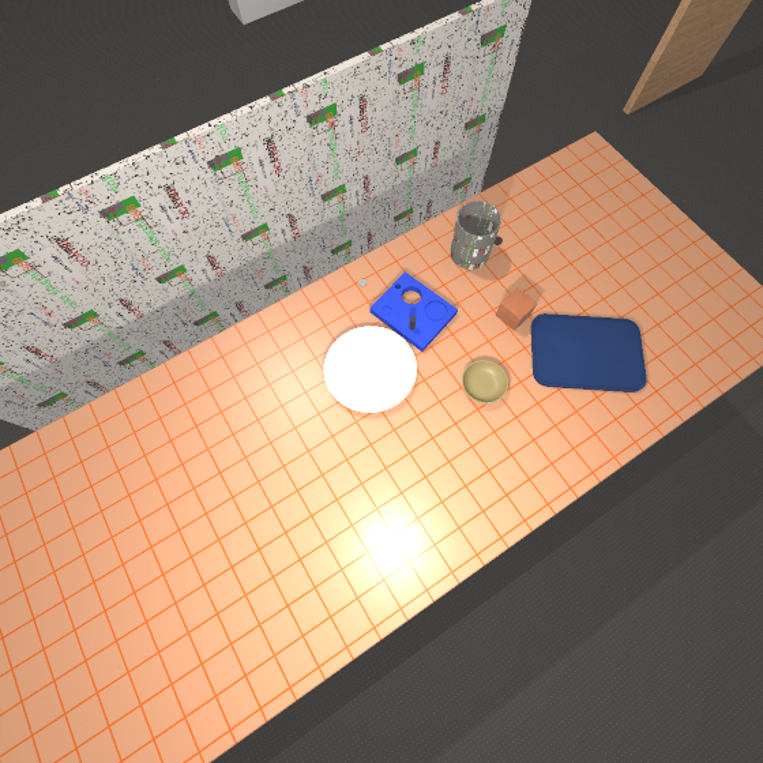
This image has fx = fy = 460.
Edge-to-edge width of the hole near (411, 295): 4.3 cm
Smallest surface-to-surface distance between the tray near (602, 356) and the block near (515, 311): 1.1 cm
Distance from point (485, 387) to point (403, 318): 21.9 cm
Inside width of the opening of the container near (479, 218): 8.4 cm
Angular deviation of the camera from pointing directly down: 20 degrees
